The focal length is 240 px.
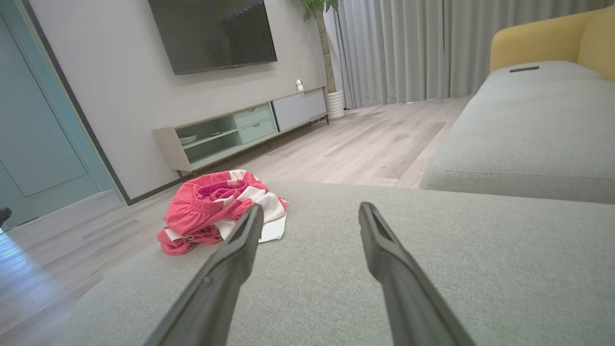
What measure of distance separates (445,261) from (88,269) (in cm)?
158.1

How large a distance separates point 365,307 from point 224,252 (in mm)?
176

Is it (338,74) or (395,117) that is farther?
(338,74)

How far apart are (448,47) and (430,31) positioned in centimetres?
31.1

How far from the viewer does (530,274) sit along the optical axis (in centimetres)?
20.1

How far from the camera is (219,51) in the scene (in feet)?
7.253

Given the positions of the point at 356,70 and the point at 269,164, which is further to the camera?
the point at 356,70

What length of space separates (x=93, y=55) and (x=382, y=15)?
3.347 m

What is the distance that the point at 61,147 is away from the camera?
2.238m

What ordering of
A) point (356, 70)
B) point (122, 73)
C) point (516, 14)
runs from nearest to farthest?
point (122, 73) < point (516, 14) < point (356, 70)

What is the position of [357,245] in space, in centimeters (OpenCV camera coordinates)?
(6.0, 6.6, 29.0)

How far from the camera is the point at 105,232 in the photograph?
1518 mm

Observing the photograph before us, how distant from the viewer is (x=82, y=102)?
158.8cm

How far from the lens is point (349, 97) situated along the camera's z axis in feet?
13.177

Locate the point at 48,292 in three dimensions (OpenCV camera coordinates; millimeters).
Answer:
(-1214, 470, 1037)

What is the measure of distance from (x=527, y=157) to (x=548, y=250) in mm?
350

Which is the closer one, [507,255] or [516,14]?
[507,255]

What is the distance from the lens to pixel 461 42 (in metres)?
2.833

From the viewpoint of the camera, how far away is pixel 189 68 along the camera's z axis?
203.0cm

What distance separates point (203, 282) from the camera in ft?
0.229

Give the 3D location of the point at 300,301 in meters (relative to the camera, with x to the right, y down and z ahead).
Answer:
(-0.008, 0.111, 0.239)

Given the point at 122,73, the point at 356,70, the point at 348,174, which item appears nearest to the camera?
the point at 348,174

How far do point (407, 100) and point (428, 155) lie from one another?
7.938 feet
